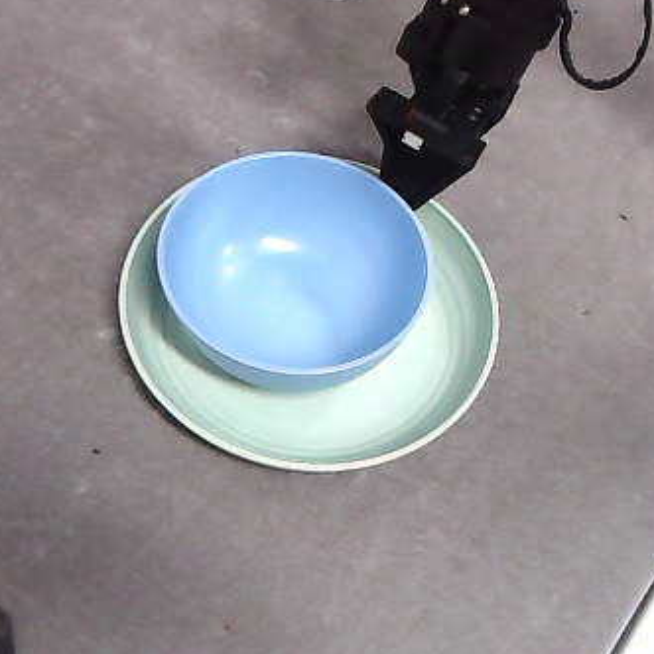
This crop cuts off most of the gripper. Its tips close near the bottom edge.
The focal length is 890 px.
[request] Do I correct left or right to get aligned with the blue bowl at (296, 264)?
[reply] From what I can see, left.
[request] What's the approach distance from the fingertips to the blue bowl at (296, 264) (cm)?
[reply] 39.5 centimetres.
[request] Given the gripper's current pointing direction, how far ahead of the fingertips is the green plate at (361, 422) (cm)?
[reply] It's 32.8 centimetres.
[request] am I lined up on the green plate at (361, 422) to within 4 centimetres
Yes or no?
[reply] no
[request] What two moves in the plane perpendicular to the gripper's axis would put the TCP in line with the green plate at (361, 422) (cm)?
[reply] You'd move 0.6 centimetres to the right and 9.6 centimetres down.
